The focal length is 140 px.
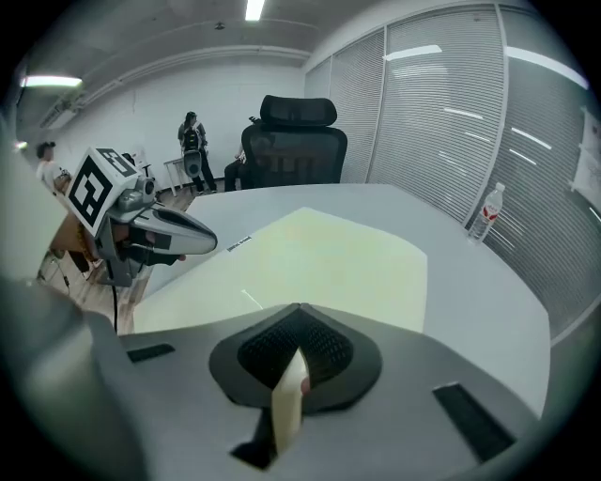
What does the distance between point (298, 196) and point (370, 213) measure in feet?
0.80

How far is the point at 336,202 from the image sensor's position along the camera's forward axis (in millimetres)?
456

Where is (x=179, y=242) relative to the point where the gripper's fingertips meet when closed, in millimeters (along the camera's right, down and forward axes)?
(-134, -47, 28)

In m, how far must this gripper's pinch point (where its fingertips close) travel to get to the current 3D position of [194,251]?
0.14

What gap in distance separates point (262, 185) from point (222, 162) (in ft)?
9.22

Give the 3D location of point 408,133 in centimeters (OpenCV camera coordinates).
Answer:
(88.3, -86.0, 84.7)

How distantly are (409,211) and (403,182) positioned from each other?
86.4 cm

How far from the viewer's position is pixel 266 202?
0.43m

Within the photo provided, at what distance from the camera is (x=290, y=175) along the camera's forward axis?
65.5 centimetres

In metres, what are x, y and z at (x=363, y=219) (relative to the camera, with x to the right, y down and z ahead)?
(0.174, -0.052, 0.378)

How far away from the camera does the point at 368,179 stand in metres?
1.42

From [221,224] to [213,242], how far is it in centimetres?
17.7

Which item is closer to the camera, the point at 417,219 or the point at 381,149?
the point at 417,219

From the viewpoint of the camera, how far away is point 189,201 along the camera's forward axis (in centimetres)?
221.6

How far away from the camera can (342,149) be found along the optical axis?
0.65 metres

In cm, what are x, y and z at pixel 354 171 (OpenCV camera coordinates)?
(64.4, -81.6, 159.0)

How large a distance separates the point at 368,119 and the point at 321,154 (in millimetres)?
1151

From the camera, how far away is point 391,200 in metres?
0.52

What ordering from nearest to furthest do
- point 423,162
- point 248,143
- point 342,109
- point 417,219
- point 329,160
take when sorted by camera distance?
1. point 417,219
2. point 248,143
3. point 329,160
4. point 423,162
5. point 342,109

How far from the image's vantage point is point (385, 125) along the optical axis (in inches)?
40.04

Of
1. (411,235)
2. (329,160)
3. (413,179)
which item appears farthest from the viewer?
(413,179)

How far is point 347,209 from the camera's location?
0.42 meters

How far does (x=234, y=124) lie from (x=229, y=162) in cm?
78.8

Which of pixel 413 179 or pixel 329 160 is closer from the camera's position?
pixel 329 160

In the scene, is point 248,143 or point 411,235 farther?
point 248,143

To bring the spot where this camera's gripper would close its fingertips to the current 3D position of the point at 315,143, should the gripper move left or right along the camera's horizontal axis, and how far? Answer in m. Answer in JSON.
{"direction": "right", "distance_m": 0.071}
